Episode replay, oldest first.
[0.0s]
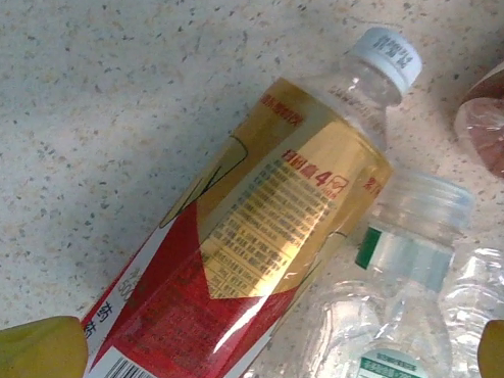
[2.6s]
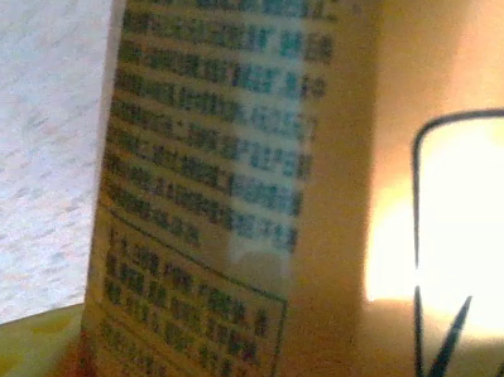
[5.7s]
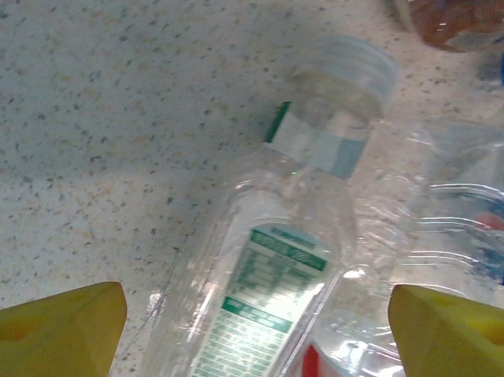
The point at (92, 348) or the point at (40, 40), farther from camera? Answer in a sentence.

From the camera's viewpoint, the farther of the point at (92, 348) and the point at (40, 40) is the point at (40, 40).

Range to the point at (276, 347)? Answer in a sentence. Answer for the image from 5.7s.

The point at (276, 347) sits 111 millimeters from the camera.

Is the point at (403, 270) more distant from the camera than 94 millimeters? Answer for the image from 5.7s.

Yes

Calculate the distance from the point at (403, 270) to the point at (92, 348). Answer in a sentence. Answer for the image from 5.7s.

distance from the point at (403, 270) to the point at (92, 348) is roughly 164 millimeters

